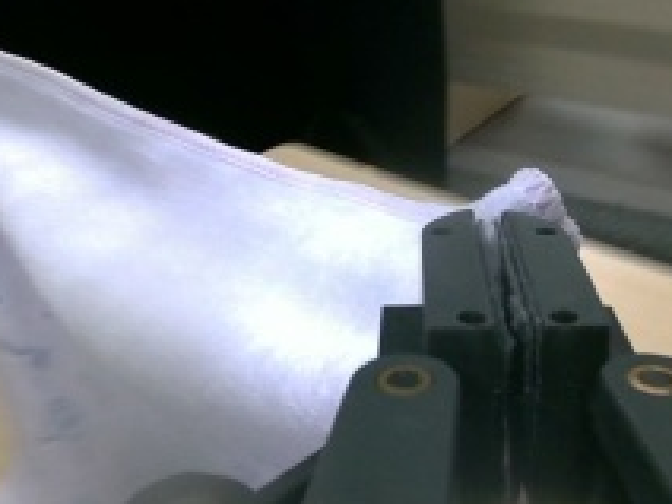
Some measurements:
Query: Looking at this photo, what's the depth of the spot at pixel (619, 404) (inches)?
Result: 2.5 inches
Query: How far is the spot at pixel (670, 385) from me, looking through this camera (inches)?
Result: 2.6 inches
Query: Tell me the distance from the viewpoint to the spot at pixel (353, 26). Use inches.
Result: 50.1 inches
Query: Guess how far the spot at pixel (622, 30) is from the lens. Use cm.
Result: 137.7 centimeters
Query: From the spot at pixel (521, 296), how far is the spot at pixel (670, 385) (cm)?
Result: 2.3 centimeters
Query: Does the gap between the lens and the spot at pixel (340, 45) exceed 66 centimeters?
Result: yes
